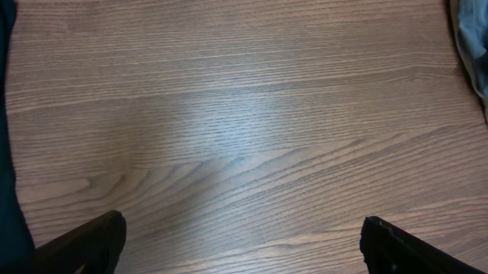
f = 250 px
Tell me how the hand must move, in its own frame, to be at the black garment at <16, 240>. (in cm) It needs 24.5 cm left, 14.3 cm down and 11.7 cm forward.
